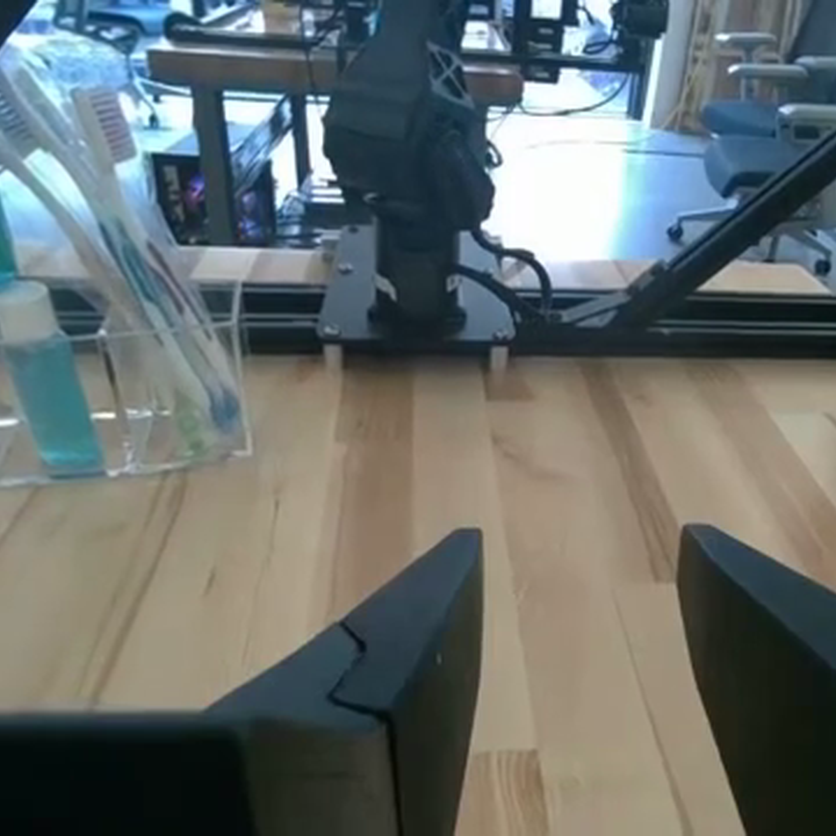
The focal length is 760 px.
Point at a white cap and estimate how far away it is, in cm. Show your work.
Position in the image: (17, 303)
Opposite edges: (16, 281), (30, 339)
Size in the image = √((30 − 16)² + (339 − 281)²) = 60 px
Actual size ≈ 2.6 cm
Distance from the camera = focal length × actual size / size in the image = 760 × 2.6 / 60 = 32.9 cm
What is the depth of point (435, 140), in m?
0.424
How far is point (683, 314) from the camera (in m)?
0.555
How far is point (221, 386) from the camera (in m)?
0.379
